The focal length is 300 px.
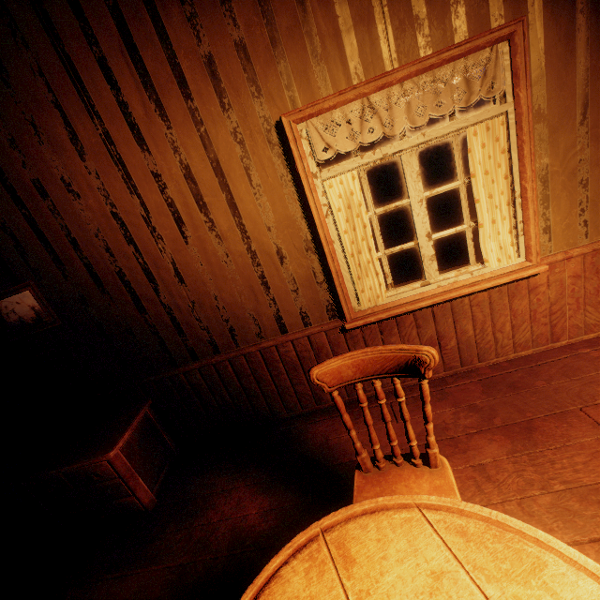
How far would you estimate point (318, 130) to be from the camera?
2.04 m

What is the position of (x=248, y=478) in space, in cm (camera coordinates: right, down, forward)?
(-42, 148, 249)

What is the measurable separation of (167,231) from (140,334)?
1.01 metres

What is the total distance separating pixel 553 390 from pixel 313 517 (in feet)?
6.61

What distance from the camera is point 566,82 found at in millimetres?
1970

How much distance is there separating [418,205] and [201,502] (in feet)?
9.57

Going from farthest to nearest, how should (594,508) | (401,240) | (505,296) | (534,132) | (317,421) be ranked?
(401,240) → (317,421) → (505,296) → (534,132) → (594,508)

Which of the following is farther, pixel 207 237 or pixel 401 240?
pixel 401 240

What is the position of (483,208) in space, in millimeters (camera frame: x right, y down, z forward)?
(1358, -677, 2223)

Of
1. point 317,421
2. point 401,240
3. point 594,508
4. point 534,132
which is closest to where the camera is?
point 594,508

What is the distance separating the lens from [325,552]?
3.60 ft

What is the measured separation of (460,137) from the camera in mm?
33812

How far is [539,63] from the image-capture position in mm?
1936

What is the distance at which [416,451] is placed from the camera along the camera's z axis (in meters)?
1.54

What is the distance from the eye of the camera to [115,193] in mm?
2277

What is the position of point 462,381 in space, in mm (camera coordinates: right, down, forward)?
(1444, 720, 2664)

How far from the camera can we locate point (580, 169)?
2158mm

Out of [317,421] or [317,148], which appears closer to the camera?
[317,148]

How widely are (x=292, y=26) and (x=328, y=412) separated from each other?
298 centimetres

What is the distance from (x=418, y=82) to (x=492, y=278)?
152 cm

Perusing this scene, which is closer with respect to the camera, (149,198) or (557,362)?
(149,198)

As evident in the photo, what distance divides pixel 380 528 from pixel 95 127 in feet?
9.44

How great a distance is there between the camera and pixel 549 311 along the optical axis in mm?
2527
